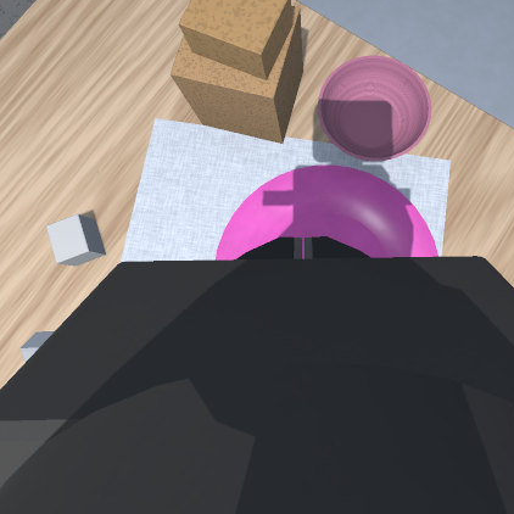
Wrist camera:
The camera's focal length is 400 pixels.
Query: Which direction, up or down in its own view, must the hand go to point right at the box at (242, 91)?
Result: Direction: up.
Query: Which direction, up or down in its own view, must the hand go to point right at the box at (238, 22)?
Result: Direction: up.
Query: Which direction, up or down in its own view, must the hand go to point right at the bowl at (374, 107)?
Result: Direction: up.
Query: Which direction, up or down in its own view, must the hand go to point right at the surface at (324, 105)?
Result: Direction: up.
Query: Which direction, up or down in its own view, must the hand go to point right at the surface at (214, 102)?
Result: Direction: up.
